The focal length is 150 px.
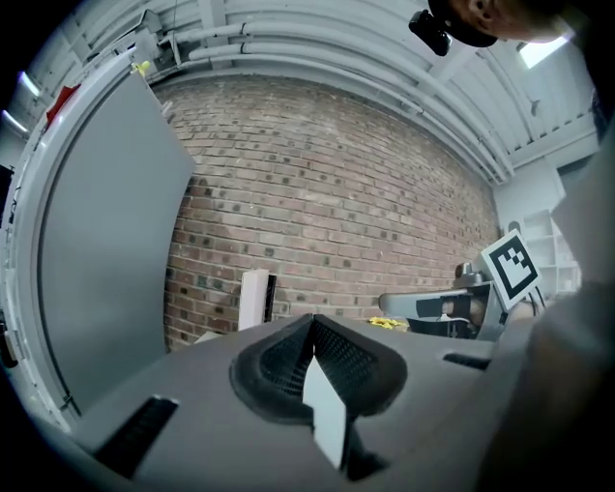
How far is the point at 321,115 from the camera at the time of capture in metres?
0.743

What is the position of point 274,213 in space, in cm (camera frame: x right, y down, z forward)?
(-15.0, -14.8, 63.8)

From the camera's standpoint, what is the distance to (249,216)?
2.029ft

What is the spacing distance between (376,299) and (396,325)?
0.531 feet

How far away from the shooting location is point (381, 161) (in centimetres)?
77.5

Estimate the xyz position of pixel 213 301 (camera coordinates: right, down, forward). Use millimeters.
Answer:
(-411, 242, 554)

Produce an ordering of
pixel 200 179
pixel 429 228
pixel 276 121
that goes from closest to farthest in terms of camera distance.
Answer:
pixel 200 179, pixel 276 121, pixel 429 228

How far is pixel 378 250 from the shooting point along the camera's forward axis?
70.7cm

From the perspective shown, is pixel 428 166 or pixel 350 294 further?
pixel 428 166

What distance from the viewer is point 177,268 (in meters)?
0.536

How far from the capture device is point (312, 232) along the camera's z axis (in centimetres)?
65.8

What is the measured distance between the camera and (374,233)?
0.712 m

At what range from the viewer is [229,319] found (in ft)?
1.831

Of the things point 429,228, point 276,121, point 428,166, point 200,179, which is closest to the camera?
point 200,179

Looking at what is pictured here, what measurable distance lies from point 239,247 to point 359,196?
2.089ft

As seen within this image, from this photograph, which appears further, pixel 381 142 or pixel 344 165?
pixel 381 142

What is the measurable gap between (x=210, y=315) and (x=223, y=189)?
1.893 feet

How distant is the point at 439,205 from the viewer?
2.756ft

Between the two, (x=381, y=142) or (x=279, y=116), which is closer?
(x=279, y=116)

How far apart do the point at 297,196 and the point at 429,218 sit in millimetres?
884

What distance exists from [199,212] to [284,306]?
58.2 centimetres

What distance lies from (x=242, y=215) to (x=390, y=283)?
2.655 ft

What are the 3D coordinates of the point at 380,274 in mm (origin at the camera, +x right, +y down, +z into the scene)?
(374, 150, 696)
